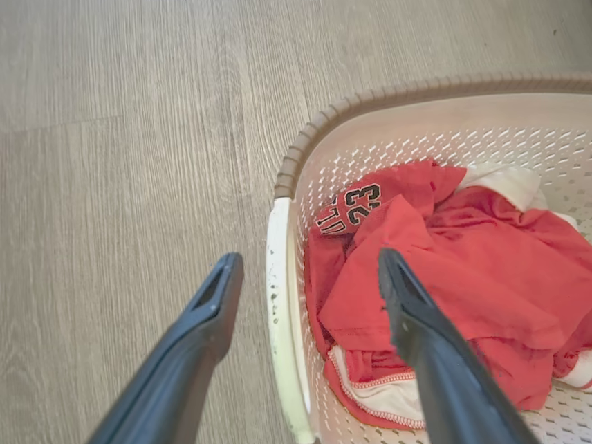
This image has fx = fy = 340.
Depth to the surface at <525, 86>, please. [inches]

About 7.7 inches

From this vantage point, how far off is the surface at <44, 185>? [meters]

About 0.357 meters

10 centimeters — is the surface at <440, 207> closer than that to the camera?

No

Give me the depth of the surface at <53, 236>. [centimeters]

About 33.8 centimeters

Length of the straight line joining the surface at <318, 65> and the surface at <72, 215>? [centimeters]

About 30.5 centimeters

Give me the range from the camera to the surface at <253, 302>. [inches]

About 12.9 inches

